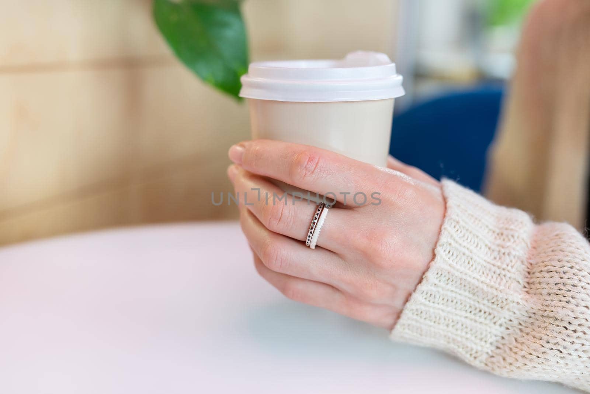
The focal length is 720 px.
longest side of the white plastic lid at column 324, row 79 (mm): 78
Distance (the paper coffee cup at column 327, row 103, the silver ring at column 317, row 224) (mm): 61
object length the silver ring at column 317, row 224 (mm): 23
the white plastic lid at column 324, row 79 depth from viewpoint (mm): 351
